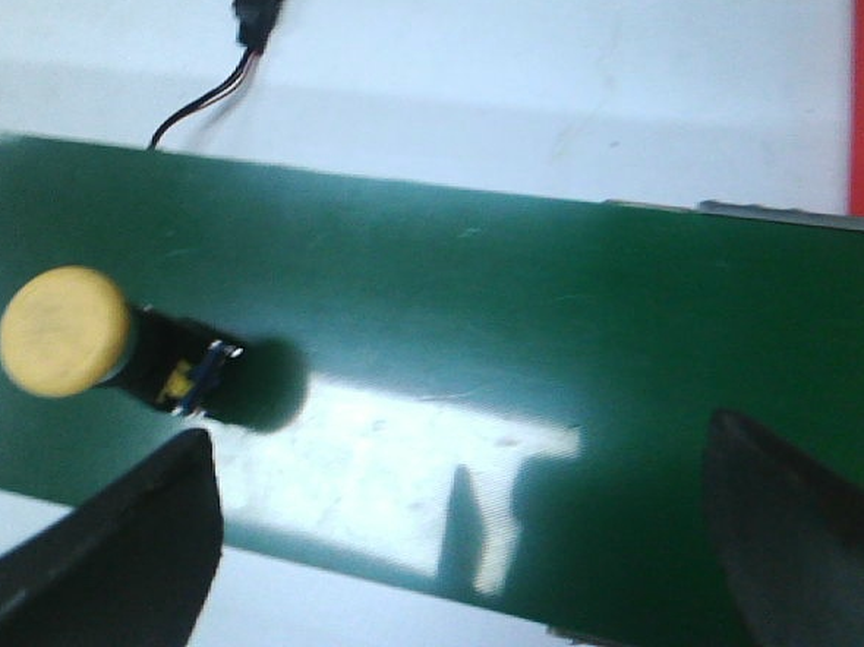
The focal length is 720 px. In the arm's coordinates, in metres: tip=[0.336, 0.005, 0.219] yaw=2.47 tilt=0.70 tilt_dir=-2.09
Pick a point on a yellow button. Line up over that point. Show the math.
Yellow button: pixel (66, 321)
Where the gripper would land: (523, 500)
Gap right in the image: about -0.118 m
Gap up in the image: about 0.048 m
Image right, in the arm's axes = (cos(yaw), sin(yaw)) = (cos(2.47), sin(2.47)) = (-0.783, 0.622)
Image up, in the arm's axes = (-sin(yaw), cos(yaw)) = (-0.622, -0.783)
Move = gap right * image right + gap up * image up = -0.118 * (-0.783, 0.622) + 0.048 * (-0.622, -0.783) = (0.063, -0.111) m
Goal = tip + move = (0.336, 0.005) + (0.063, -0.111) = (0.399, -0.106) m
Length of the move = sqrt(0.063^2 + (-0.111)^2) = 0.128 m
Already lined up (within 0.02 m)? 0.128 >= 0.02, so no
